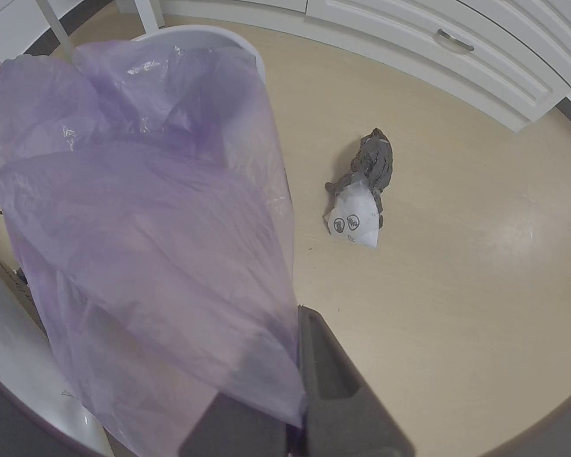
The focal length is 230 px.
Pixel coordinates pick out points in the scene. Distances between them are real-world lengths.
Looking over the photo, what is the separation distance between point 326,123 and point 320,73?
0.174 meters

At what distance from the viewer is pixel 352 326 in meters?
0.370

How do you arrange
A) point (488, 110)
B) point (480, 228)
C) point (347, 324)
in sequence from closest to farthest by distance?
point (347, 324), point (480, 228), point (488, 110)

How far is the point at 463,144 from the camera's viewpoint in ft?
1.590

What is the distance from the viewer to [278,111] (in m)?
0.461

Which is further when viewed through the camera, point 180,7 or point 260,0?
point 180,7

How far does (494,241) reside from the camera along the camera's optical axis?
42.6 centimetres

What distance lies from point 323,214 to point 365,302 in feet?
0.569

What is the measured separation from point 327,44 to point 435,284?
69.5 centimetres

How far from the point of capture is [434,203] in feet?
1.426

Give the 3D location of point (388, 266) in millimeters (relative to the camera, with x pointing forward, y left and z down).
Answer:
(398, -189, 73)

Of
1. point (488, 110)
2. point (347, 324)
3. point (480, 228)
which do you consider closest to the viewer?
point (347, 324)

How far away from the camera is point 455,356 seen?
0.364m

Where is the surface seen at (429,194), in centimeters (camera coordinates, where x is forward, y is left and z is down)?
(43.8, -31.3, -6.5)

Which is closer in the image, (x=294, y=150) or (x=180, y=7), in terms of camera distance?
(x=294, y=150)

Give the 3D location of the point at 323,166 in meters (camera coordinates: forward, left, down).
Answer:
(0.435, -0.076, -0.122)

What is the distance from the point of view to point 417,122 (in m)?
0.486

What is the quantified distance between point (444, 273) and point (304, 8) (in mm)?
731

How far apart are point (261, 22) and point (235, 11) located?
91 mm

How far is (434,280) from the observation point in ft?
1.302

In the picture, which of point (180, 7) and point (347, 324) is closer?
point (347, 324)

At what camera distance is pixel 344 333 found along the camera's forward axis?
367mm

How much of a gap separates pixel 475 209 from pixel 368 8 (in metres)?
0.561
